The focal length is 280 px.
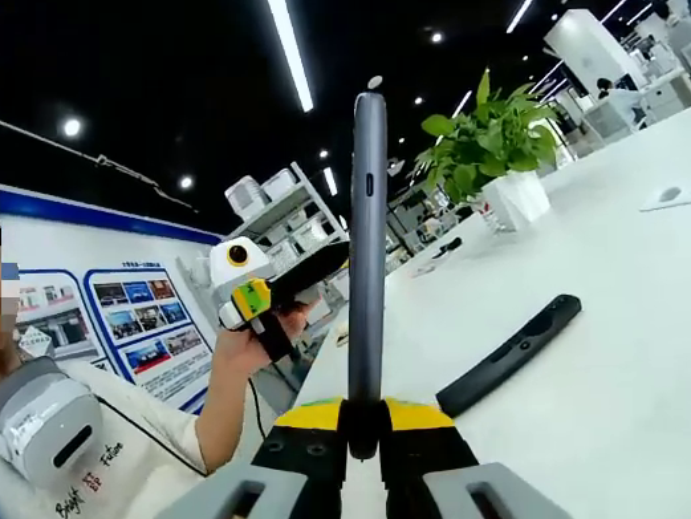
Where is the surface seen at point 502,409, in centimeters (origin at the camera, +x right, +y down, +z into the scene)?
(11.0, 10.4, 15.3)

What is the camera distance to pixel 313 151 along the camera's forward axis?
4146 mm

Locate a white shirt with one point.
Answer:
(137, 478)

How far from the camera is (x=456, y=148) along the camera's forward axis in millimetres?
561

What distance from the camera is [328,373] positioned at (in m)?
0.54

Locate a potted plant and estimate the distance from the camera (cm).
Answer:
[499, 149], 44.5 cm

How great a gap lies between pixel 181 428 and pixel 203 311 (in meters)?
2.37

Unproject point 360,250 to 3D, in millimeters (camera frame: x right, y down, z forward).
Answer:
(5, -3, 100)

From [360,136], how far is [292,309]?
0.24 m

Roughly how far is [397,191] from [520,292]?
5.71 metres

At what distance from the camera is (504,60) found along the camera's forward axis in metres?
3.66

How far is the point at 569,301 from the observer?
0.588 ft

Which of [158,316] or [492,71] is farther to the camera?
[492,71]

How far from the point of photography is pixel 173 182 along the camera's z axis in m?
2.73

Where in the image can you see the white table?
[653,388]

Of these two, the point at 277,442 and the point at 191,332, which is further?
the point at 191,332

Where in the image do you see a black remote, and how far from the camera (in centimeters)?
(511, 355), 18.6 centimeters

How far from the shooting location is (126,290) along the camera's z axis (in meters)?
1.55

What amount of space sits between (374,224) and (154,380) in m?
1.92

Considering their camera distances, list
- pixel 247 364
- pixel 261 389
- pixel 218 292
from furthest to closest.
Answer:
pixel 261 389, pixel 247 364, pixel 218 292

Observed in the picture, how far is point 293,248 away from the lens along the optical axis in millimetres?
2617

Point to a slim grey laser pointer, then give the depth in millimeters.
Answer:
(368, 242), 99 millimeters
